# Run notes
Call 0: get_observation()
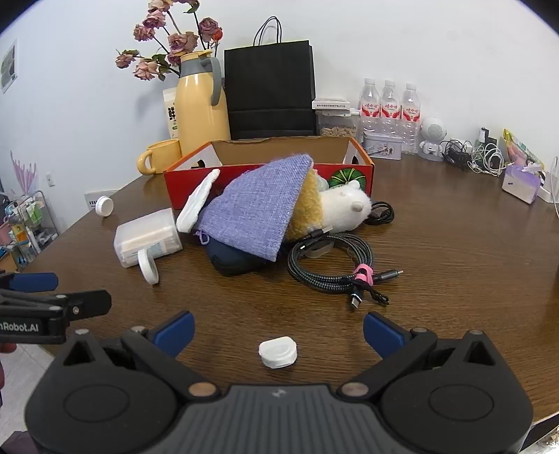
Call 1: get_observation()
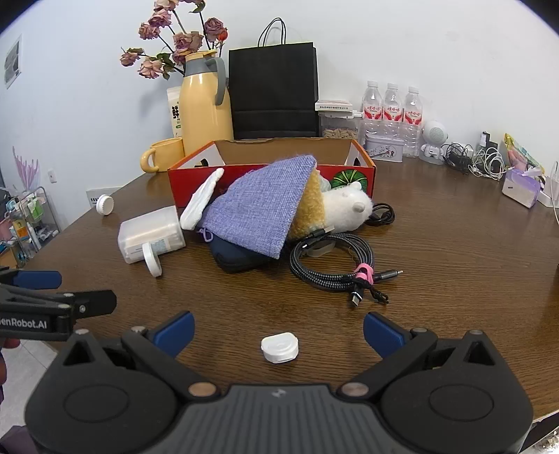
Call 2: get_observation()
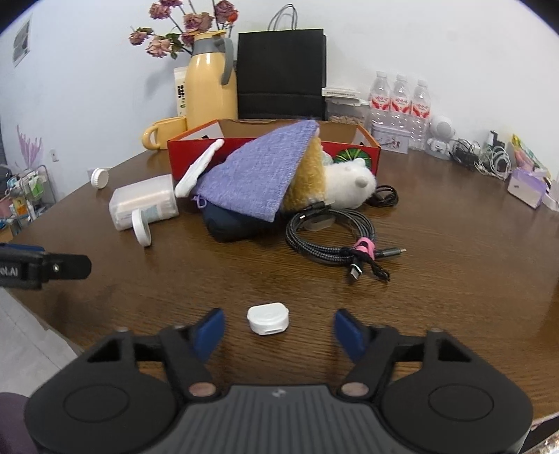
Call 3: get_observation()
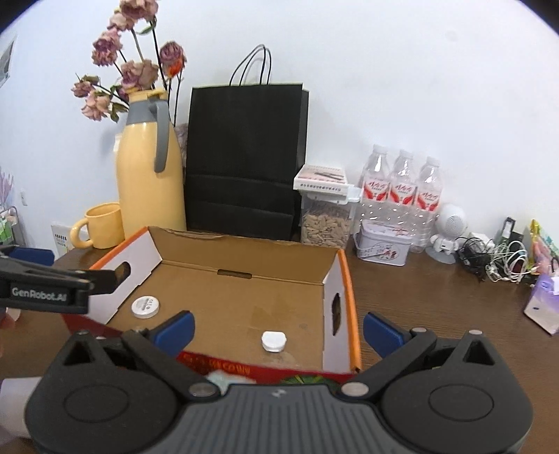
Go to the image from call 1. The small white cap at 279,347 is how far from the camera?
Roughly 0.184 meters from the viewpoint.
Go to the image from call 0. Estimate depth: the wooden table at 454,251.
That's 0.283 meters.
